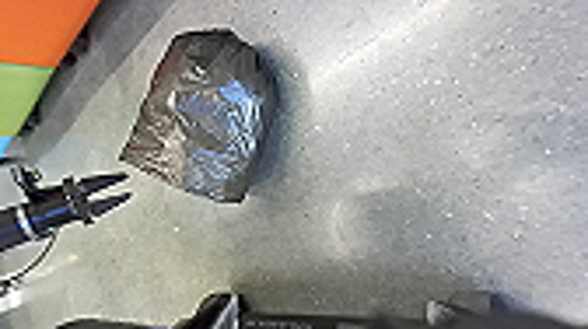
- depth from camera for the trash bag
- I'd say 0.584 m.
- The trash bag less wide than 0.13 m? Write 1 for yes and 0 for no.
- 0
